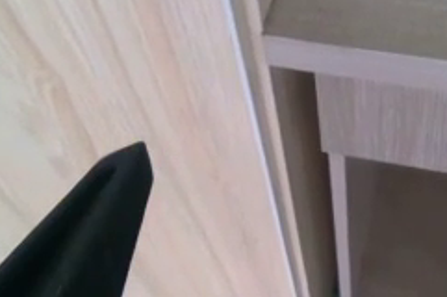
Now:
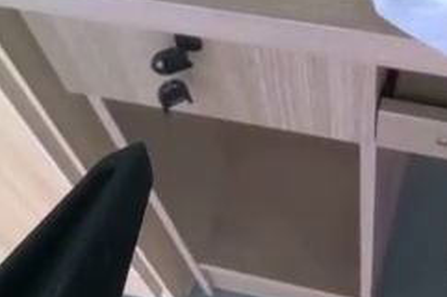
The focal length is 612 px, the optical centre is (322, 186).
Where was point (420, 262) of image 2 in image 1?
out of view
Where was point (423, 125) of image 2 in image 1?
out of view
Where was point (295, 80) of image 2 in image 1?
out of view
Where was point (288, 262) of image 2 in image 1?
out of view
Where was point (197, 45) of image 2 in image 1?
out of view
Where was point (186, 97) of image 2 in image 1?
out of view
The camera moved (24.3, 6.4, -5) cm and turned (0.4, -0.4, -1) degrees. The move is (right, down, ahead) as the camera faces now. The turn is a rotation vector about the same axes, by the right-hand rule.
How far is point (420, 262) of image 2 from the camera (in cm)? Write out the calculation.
Same point in image 1: out of view, so can't triangulate
Depth by eye ≈ 108.0 cm
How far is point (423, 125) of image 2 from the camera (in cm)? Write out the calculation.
Same point in image 1: out of view, so can't triangulate
Depth by eye ≈ 49.0 cm
